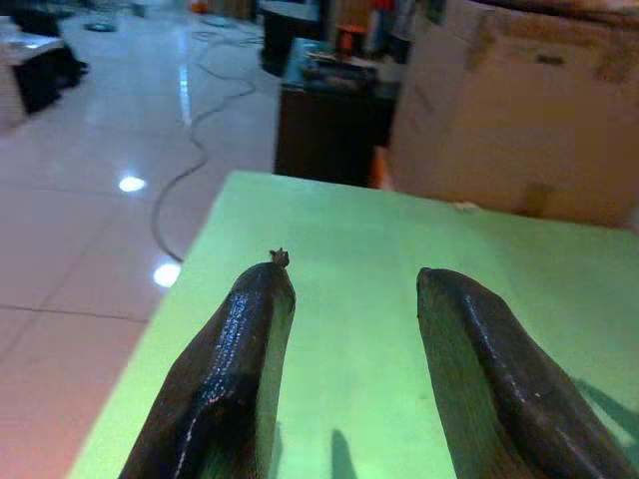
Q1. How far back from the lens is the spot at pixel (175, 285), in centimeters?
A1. approximately 38.0 centimeters

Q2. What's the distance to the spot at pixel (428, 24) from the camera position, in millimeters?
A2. approximately 684 millimeters

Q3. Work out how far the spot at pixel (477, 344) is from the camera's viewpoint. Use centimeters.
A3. approximately 6.8 centimeters

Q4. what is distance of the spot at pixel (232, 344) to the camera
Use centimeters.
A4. approximately 6.6 centimeters

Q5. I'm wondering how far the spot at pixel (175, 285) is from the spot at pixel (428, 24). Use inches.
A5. approximately 23.8 inches

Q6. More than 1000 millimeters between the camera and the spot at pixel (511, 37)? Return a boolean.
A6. false

